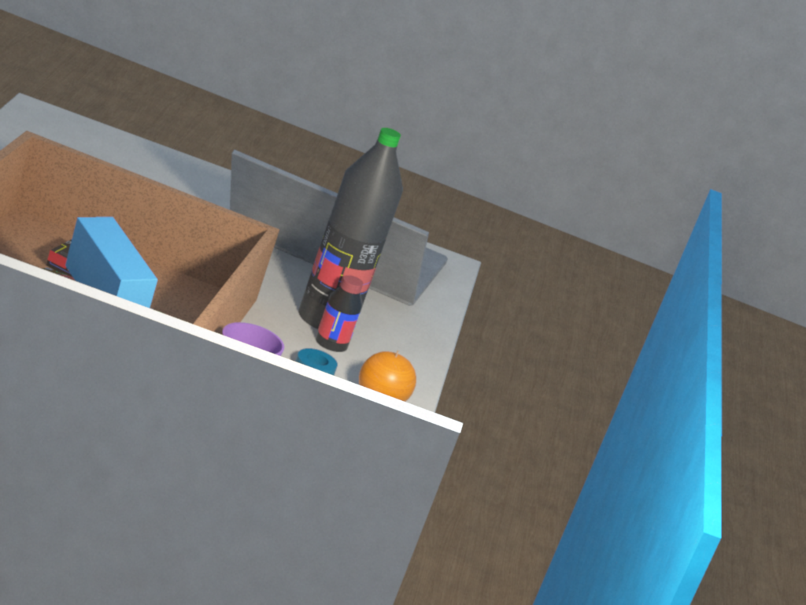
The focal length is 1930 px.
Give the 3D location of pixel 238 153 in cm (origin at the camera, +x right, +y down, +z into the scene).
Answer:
(-24.4, -22.2, 287.4)

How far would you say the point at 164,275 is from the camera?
9.268 ft

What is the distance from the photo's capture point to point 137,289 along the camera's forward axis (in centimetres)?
244.9

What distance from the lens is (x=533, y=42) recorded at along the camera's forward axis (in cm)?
566.4

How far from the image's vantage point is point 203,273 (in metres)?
2.84

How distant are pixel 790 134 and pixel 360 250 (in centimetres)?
308.3

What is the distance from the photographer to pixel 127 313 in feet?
6.39

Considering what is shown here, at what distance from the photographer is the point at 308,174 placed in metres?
5.61

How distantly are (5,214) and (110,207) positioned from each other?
0.506ft

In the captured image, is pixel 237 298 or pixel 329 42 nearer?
pixel 237 298

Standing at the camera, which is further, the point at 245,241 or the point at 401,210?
the point at 401,210

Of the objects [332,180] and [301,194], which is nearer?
[301,194]

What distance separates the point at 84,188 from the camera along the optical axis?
282.9 cm

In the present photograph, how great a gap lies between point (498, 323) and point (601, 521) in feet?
7.09

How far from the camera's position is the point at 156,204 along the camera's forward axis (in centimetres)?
281.5

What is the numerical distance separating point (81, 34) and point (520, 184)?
1.43 m

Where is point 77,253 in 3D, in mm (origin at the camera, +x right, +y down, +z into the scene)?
(-426, -64, 2529)
